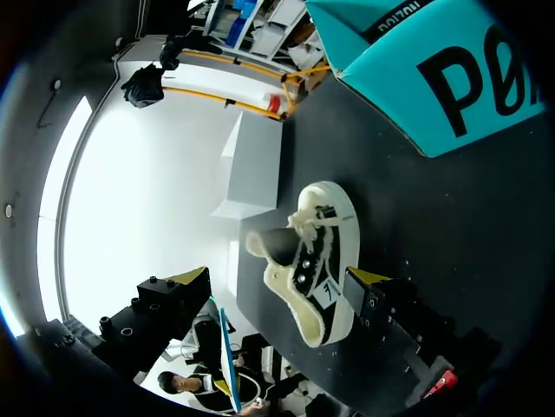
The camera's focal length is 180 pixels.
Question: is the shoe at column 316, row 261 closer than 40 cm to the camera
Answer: yep

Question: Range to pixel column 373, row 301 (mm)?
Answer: 71 mm

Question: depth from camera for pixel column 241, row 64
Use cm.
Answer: 145.4 cm

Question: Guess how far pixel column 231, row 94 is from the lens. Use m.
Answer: 1.919 m

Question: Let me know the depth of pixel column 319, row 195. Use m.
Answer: 0.259 m

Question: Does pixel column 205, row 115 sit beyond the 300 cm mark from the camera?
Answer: nope

